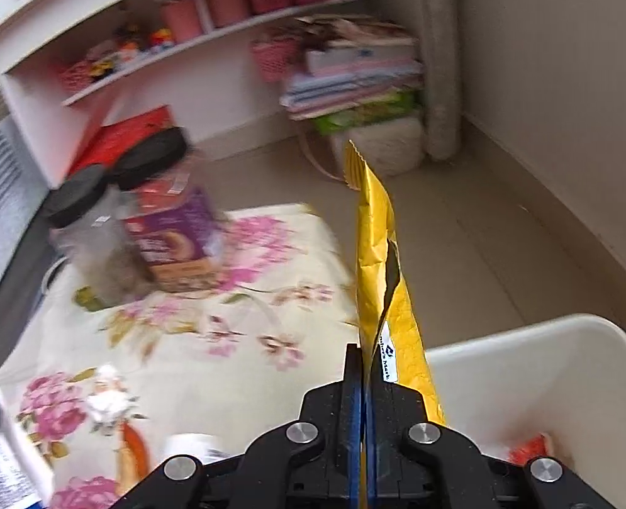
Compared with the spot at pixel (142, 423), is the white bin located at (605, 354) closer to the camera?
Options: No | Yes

Yes

